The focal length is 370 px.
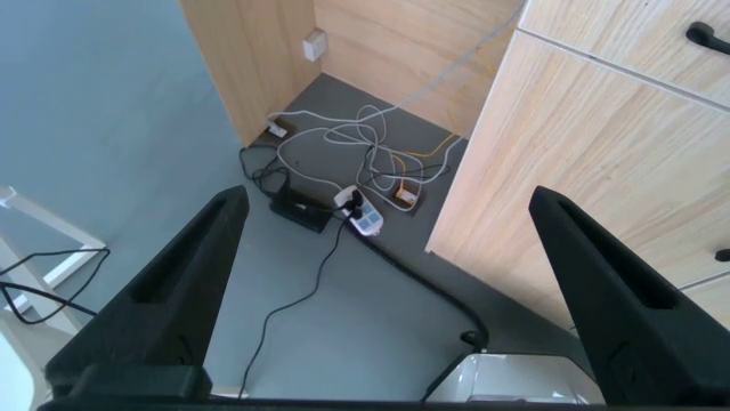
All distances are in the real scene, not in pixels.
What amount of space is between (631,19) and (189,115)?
1.418 metres

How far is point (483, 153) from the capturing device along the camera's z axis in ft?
2.444

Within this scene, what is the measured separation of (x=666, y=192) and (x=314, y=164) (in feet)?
3.327

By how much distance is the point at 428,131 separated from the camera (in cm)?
141.9

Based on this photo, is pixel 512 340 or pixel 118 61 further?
pixel 118 61

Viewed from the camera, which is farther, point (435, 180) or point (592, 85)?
point (435, 180)

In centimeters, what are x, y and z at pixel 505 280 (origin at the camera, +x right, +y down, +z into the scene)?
(41.1, 19.3, 108.2)

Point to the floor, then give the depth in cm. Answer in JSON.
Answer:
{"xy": [137, 103], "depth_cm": 147.5}

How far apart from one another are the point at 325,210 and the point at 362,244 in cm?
16.7

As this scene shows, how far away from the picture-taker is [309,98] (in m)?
1.488

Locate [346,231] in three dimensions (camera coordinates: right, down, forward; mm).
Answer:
(-55, 61, 1263)

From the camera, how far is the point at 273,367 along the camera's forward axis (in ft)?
3.455

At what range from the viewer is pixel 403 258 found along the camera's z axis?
122.4cm

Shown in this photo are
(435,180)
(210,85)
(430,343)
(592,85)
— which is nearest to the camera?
(592,85)

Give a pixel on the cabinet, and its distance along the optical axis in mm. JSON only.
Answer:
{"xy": [569, 148], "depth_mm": 629}

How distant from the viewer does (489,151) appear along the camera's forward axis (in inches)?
28.74

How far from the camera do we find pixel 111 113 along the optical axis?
1444 mm

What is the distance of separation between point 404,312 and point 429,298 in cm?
9.1

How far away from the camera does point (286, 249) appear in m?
1.223
